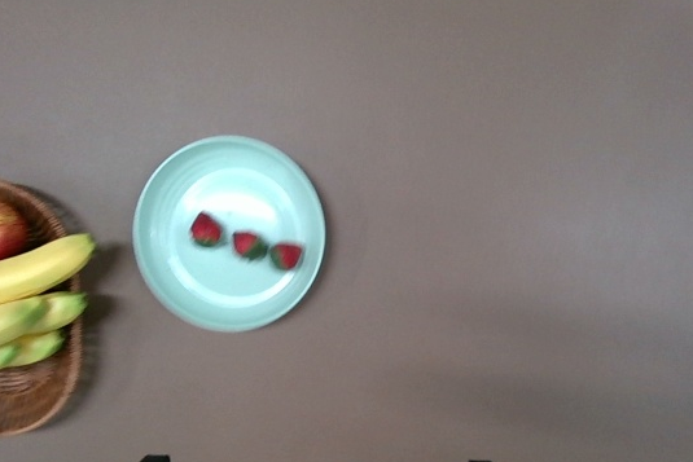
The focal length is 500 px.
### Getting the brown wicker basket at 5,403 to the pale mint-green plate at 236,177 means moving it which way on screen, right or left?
right

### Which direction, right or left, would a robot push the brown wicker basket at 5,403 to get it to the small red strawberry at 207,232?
right

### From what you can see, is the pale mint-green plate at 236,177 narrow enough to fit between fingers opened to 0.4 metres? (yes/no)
yes

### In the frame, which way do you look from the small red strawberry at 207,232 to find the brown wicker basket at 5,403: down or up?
down

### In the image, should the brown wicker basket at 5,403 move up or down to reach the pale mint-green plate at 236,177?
up

